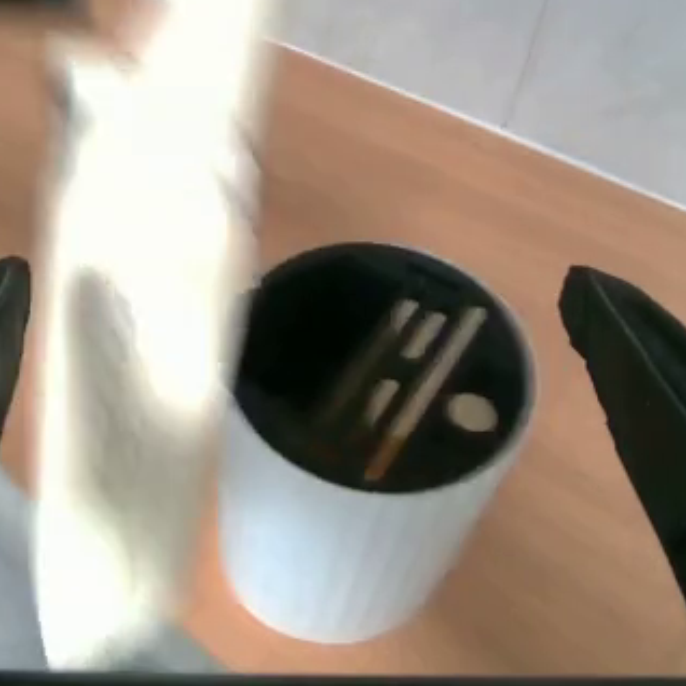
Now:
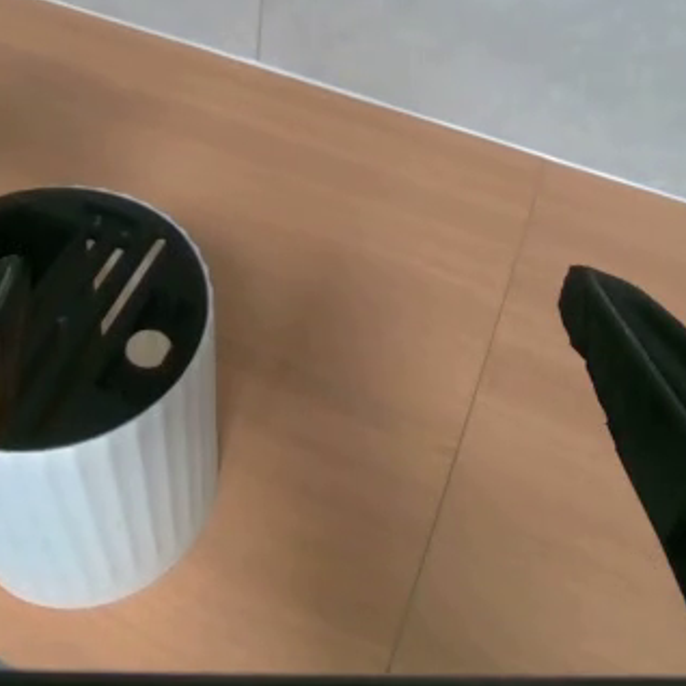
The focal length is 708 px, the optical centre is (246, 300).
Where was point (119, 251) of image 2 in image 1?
[441, 314]
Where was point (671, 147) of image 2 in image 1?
out of view
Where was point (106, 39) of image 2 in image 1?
[352, 95]
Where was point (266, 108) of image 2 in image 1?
[508, 178]
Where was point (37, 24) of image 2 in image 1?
[287, 75]
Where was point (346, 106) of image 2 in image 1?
[594, 185]
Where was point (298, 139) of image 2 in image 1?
[540, 212]
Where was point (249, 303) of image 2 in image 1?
hidden
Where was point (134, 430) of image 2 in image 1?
[456, 490]
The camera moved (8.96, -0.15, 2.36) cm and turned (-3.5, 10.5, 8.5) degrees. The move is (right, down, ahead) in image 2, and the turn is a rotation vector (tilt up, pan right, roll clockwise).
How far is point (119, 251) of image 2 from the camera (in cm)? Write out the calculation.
In image 1: (441, 314)
Lens distortion: small
With the camera's turn undone = (441, 314) rotated by (3.5, -10.5, -8.5) degrees = (304, 252)
Disparity in x = 304 − 119 = 185 px
Pixels from centre = 304 − 246 = 58 px
Depth = (focal length × move right − pixels from centre × move ahead) / disparity = (708 × 8.96 − 58 × 2.36) / 185 = (6343.68 − 136.88) / 185 = 6206.8 / 185 = 33.6 cm
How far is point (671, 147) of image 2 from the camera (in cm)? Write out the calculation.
In image 1: out of view, so can't triangulate
Depth by eye ≈ 60.7 cm
